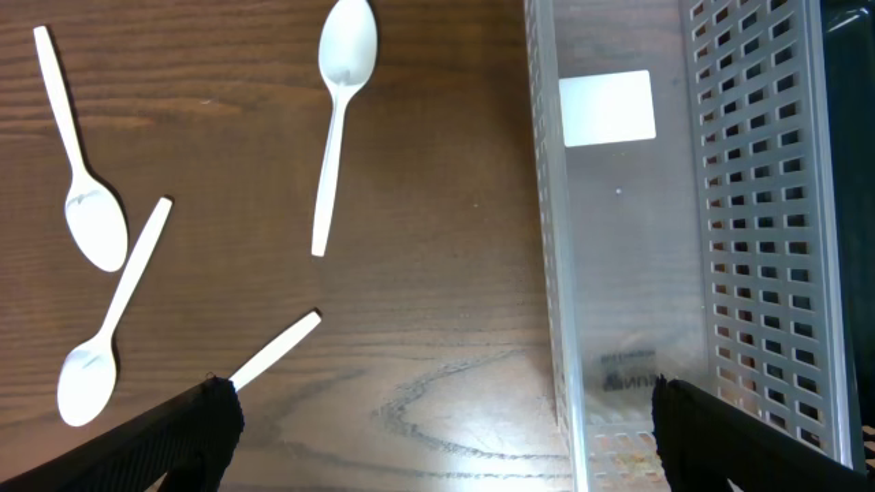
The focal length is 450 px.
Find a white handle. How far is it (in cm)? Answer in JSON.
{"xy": [141, 253], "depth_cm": 29.8}
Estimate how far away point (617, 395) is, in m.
0.295
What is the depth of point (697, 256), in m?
0.291
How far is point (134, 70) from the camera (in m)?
0.298
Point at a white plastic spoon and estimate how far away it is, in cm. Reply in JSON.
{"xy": [86, 383], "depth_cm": 29.8}
